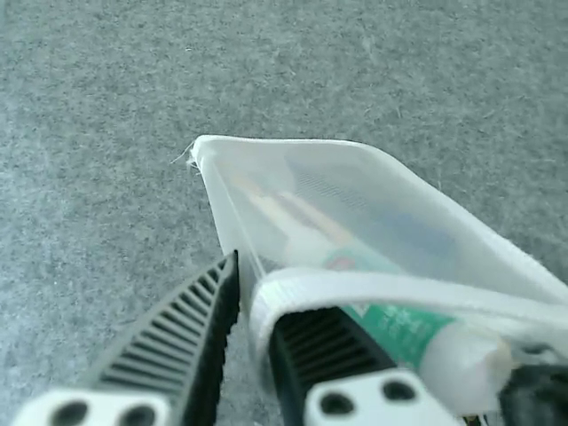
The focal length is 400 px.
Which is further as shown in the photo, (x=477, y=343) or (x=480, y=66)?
(x=480, y=66)

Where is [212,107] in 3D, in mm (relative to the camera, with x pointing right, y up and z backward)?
(-61, 92, -344)

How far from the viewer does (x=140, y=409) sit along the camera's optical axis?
7.2 centimetres

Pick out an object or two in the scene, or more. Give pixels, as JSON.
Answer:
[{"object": "pouch", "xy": [355, 204]}, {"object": "white rim band", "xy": [373, 287]}]

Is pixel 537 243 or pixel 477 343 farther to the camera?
pixel 537 243

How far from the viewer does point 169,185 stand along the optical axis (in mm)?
311

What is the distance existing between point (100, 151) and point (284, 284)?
26.5 cm

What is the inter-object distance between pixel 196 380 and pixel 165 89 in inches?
12.23

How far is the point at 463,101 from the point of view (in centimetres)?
36.8

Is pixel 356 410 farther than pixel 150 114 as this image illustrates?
No

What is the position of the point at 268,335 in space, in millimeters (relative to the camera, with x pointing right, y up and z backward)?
(-4, -32, -106)

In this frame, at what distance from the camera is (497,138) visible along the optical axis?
0.353m

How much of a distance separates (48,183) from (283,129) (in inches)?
7.43

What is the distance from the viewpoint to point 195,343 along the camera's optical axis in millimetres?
93

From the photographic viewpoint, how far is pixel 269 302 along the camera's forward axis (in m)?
0.105

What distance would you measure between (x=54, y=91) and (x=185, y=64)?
111 millimetres

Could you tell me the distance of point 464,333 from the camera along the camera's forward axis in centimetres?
11.4

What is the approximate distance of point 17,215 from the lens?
293mm
